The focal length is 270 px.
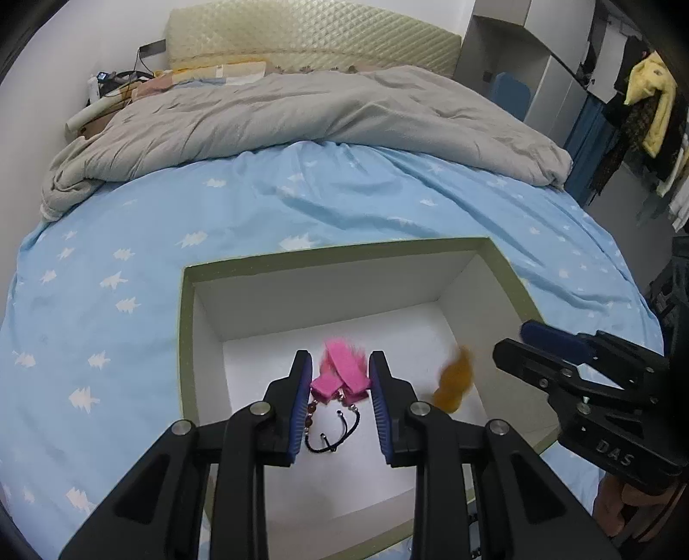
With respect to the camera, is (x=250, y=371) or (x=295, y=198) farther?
(x=295, y=198)

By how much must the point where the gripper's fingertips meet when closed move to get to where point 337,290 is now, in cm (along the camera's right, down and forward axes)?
(-0.1, -3.4, 7.6)

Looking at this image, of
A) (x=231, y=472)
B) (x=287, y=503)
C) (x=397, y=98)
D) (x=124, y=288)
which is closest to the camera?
(x=231, y=472)

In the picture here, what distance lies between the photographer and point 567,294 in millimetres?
345

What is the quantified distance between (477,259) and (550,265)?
329 millimetres

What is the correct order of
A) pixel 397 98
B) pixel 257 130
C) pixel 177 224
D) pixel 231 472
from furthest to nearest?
pixel 397 98
pixel 257 130
pixel 177 224
pixel 231 472

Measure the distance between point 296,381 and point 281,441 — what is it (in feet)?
0.10

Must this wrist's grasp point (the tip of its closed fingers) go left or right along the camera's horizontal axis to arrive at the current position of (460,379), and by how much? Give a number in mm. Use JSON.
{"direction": "right", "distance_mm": 93}

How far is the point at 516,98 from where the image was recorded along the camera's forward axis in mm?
1045

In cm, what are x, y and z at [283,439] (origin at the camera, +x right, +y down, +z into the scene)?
(-1.6, 4.4, 6.8)

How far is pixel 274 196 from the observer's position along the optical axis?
1.174ft

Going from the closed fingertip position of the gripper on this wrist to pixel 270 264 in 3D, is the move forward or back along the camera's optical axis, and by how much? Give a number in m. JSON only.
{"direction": "forward", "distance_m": 0.029}

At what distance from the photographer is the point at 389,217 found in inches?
13.58

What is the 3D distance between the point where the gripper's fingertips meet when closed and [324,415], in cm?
10.4

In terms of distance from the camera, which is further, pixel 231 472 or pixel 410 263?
pixel 410 263

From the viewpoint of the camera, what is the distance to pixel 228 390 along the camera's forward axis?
0.663 feet

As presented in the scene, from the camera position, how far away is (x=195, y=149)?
380mm

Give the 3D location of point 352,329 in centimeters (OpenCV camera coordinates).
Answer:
(1.3, 3.8, 25.6)

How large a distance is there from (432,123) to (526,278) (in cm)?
40.8

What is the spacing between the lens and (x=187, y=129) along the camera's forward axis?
36.9cm

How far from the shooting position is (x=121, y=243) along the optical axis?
277 millimetres

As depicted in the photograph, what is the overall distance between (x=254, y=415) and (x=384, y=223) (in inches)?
12.34

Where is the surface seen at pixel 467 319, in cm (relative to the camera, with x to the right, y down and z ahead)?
(13.2, 3.1, 25.0)

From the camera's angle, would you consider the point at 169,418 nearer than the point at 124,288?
Yes

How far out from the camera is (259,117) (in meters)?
0.41

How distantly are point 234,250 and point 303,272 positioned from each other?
155 millimetres

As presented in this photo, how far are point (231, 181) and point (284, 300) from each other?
0.29 meters
